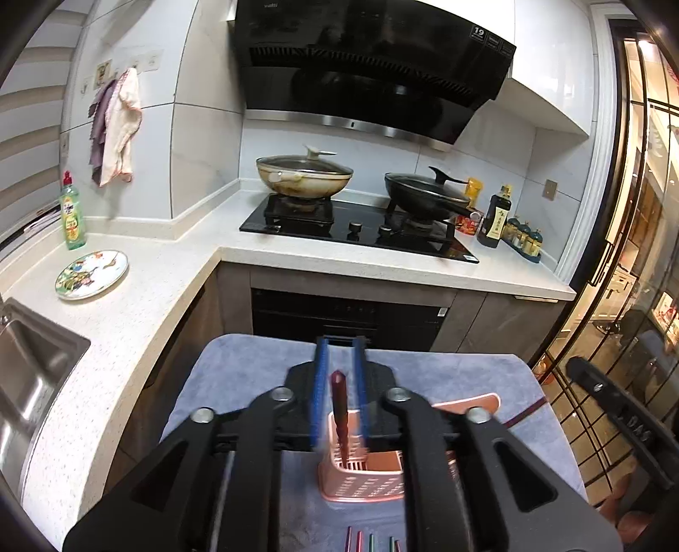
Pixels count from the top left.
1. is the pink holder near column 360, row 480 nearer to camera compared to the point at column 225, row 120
yes
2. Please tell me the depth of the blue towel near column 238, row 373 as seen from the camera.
~383 mm
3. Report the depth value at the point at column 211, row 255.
~554 mm
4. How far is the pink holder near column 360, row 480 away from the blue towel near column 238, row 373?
~276 mm
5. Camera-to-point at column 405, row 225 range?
~903 mm
